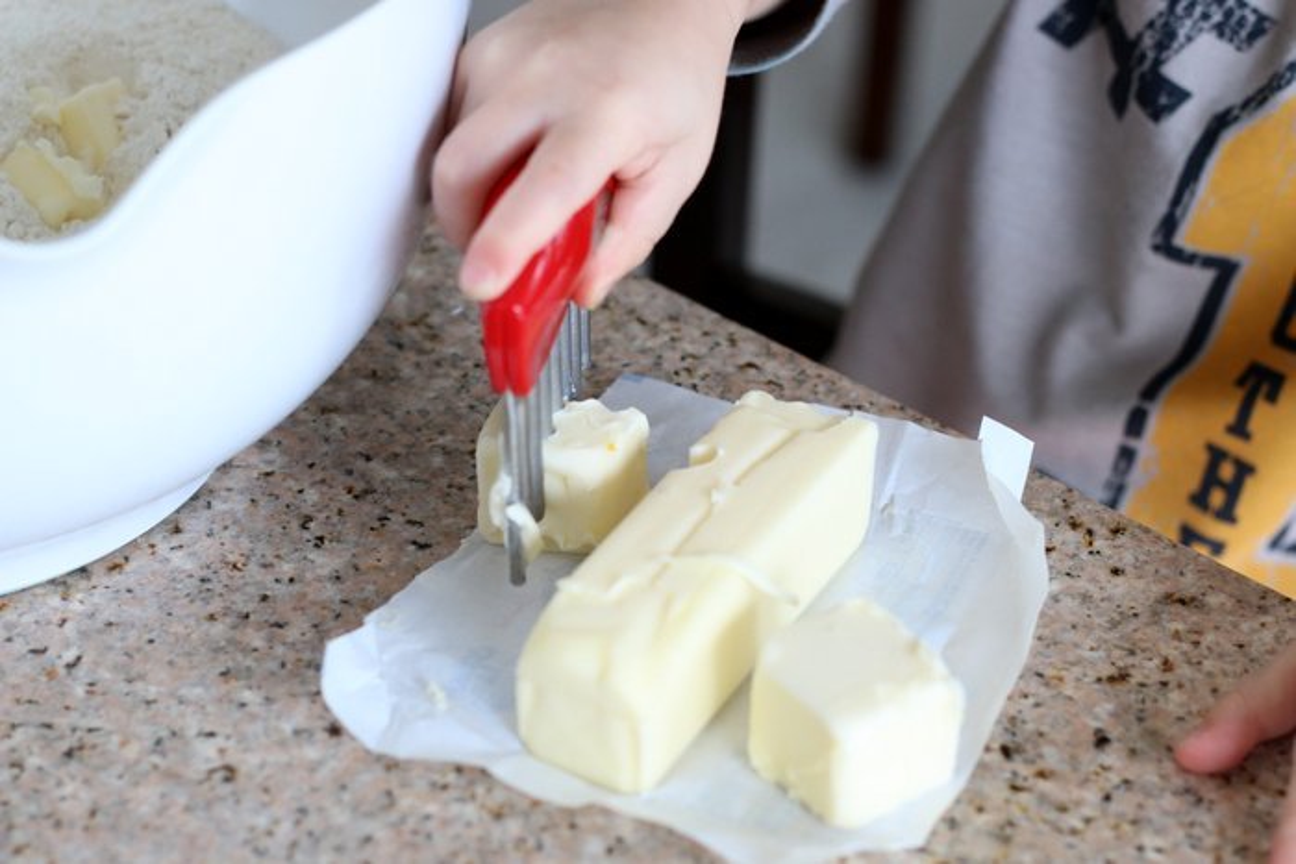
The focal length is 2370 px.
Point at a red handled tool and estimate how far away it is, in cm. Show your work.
Location: (537, 365)
Opposite edges: (511, 580), (519, 165)
Span in pixels = sqrt((519 - 511)**2 + (580 - 165)**2) = 415 px
Physical span ~ 9.2 cm
Depth = focal length * physical span / span in pixels = 2370 * 9.2 / 415 = 52.5 cm
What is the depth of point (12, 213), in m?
0.532
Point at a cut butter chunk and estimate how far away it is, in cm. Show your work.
Location: (691, 589)
Opposite edges: (547, 759), (843, 419)
Span in pixels = sqrt((843 - 547)**2 + (759 - 419)**2) = 451 px
Physical span ~ 9.8 cm
Depth = focal length * physical span / span in pixels = 2370 * 9.8 / 451 = 51.5 cm
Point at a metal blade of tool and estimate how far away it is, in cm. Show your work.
Location: (535, 430)
Opposite edges: (510, 581), (573, 304)
Span in pixels = sqrt((573 - 510)**2 + (581 - 304)**2) = 284 px
Physical span ~ 6.6 cm
Depth = focal length * physical span / span in pixels = 2370 * 6.6 / 284 = 55.1 cm
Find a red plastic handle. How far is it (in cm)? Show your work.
Location: (534, 302)
Opposite edges: (500, 391), (600, 193)
Span in pixels = sqrt((600 - 500)**2 + (391 - 193)**2) = 222 px
Physical span ~ 4.8 cm
Depth = focal length * physical span / span in pixels = 2370 * 4.8 / 222 = 51.2 cm
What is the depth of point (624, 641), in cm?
49.3
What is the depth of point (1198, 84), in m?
0.712
